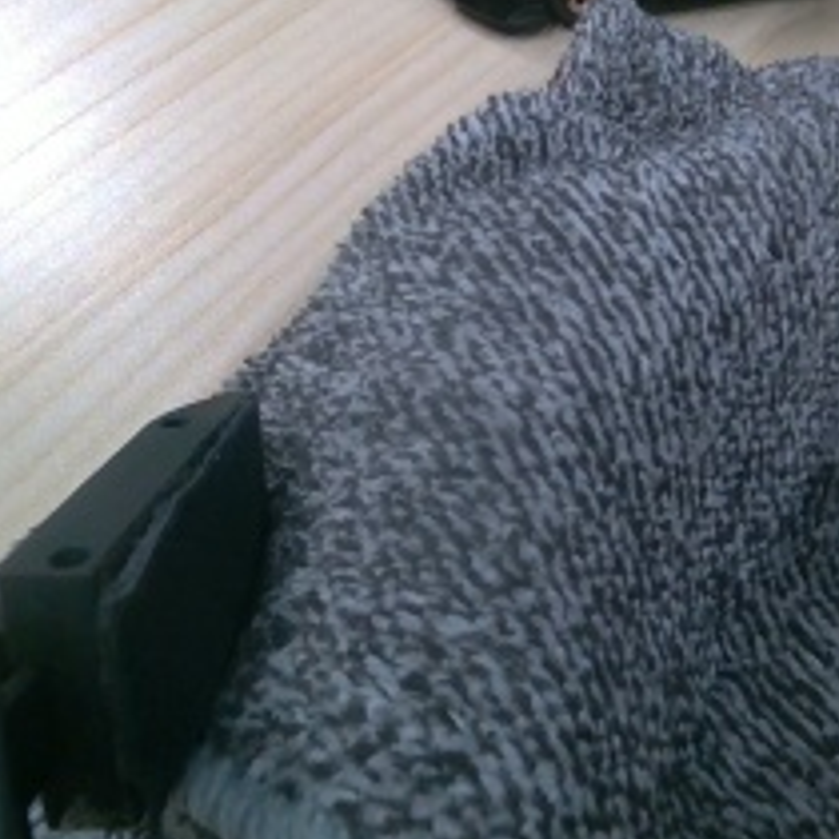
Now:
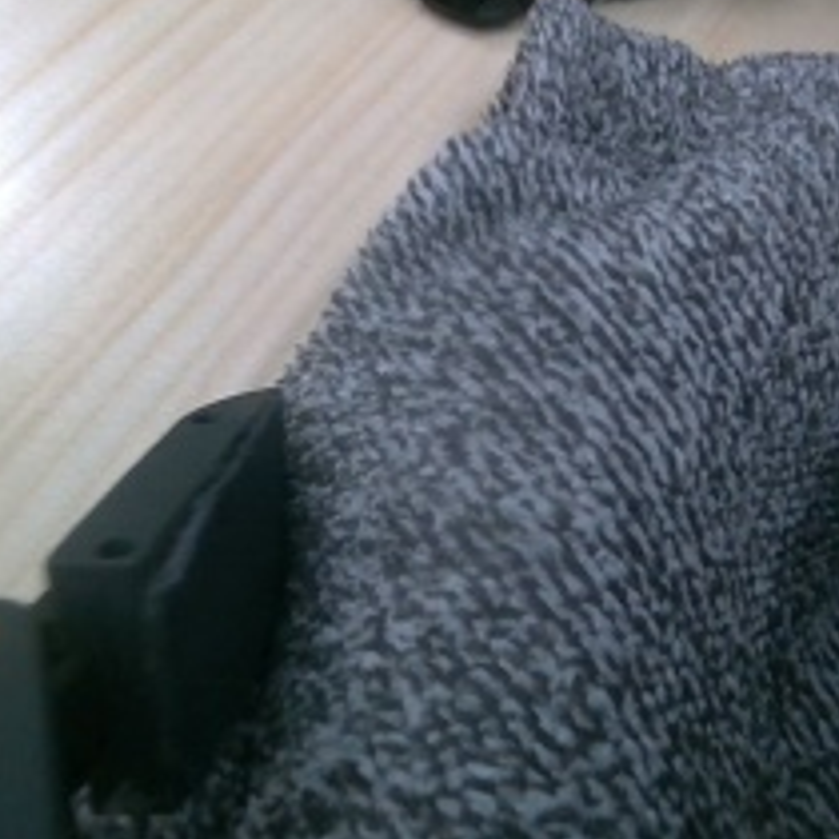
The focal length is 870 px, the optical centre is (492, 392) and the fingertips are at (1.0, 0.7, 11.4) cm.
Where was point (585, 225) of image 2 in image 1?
[593, 167]
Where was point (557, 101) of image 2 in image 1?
[596, 80]
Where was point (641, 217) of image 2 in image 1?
[644, 162]
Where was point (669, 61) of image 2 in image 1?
[705, 57]
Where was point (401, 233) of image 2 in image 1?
[434, 166]
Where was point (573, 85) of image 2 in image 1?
[612, 68]
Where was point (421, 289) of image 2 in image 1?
[442, 212]
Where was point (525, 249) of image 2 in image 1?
[535, 183]
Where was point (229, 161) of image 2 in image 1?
[290, 118]
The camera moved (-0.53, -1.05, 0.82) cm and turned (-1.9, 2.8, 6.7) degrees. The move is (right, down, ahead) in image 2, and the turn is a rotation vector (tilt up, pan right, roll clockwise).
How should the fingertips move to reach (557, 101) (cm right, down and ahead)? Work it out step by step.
Same point in image 1: (596, 80)
Lens distortion: small
With the camera's turn undone = (596, 80) rotated by (1.9, -2.8, -6.7) degrees = (515, 41)
Shift in y = 41 - 101 = -60 px
Pixels from centre = 41 - 392 = -351 px
Depth = (focal length * move down - pixels from centre * move ahead) / shift = (870 * (-1.05) - (-351) * 0.82) / (-60) = (-913.5 - (-287.82)) / (-60) = -625.68 / (-60) = 10.4 cm
Right of the camera = (x - centre x) * depth / focal length = (557 - 492) * 10.4 / 870 = 0.8 cm
Down from the camera = (y - centre y) * depth / focal length = (101 - 392) * 10.4 / 870 = -3.5 cm
From the fingertips = (right, down, depth) - fingertips = (0.8, -3.5, 10.4) - (1.0, 0.7, 11.4) = (-0.2, -4.2, -1.0) cm
Between the fingers? no
